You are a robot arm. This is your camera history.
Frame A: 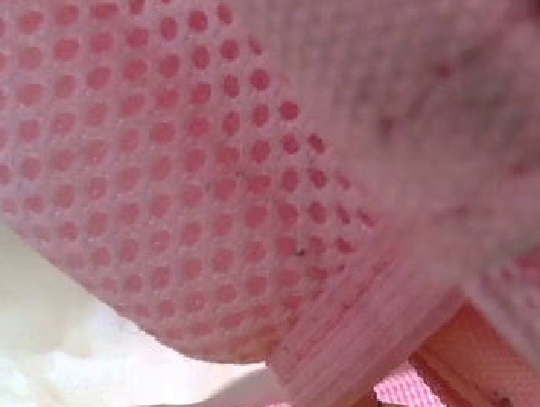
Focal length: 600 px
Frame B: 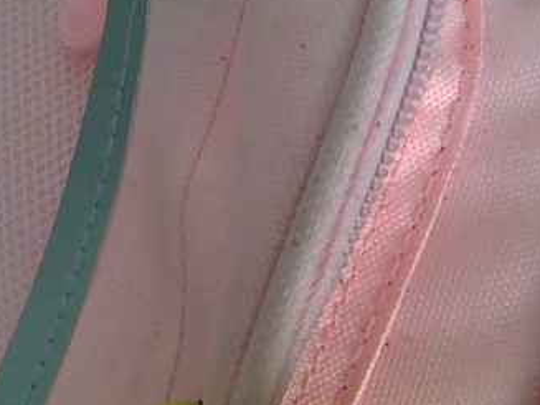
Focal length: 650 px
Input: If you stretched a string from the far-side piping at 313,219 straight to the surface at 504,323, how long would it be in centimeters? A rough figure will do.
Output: 5
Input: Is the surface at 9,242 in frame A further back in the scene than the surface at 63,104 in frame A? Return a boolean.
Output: True
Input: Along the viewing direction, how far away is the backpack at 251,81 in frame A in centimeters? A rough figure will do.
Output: 7
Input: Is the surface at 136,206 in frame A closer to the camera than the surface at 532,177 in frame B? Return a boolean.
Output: True
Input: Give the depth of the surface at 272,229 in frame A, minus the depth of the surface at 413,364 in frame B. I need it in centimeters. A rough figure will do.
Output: -3
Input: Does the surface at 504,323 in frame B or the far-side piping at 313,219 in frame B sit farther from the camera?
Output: surface at 504,323 in frame B
